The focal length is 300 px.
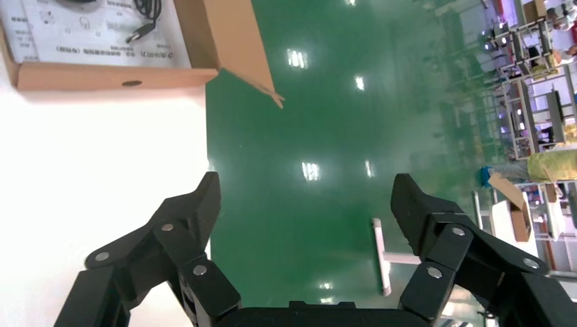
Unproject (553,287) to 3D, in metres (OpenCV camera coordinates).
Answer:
(0.074, 0.034, 0.083)

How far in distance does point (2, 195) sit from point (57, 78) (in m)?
0.100

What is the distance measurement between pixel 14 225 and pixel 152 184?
10.7 cm

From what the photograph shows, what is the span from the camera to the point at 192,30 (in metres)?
0.338

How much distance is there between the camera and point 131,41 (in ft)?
1.000

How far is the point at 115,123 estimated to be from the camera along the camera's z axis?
28.5 cm

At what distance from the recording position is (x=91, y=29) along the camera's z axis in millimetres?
282

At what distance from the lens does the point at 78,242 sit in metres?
0.254

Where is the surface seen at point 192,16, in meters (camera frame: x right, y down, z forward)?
(-0.111, -0.171, 0.336)

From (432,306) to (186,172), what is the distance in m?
0.293

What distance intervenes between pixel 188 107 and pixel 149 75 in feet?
0.225

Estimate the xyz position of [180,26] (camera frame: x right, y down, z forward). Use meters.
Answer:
(-0.128, -0.163, 0.344)

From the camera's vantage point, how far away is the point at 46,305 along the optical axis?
23.6 cm

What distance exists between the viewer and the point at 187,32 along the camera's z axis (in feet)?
1.117

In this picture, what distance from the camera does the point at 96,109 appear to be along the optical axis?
275 mm

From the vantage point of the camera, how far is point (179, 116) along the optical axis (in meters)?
0.327

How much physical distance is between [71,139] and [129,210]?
8.0 cm

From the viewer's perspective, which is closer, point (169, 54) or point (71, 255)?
point (71, 255)

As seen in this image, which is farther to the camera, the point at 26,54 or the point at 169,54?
the point at 169,54

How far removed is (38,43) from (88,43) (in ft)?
0.124

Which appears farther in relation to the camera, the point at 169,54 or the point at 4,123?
the point at 169,54
